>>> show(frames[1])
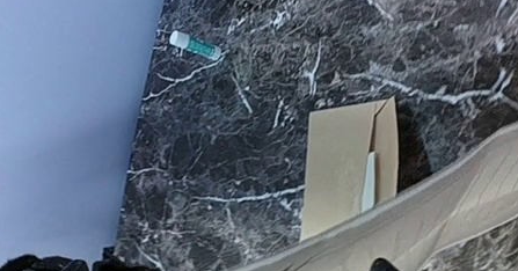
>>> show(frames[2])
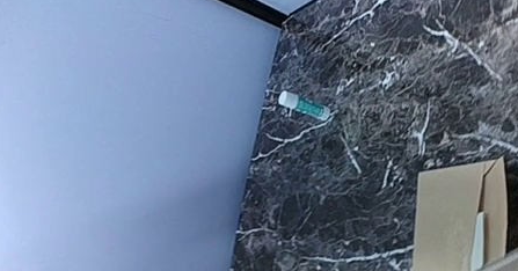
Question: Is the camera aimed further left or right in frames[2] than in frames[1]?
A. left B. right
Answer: A.

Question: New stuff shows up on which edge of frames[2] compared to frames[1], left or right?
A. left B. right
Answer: A.

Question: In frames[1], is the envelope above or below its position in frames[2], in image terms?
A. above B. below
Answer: A.

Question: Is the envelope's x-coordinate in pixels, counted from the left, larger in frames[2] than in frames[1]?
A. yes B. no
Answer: A.

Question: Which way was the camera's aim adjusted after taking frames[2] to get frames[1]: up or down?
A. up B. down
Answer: B.

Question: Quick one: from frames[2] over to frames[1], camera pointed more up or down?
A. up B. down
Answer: B.

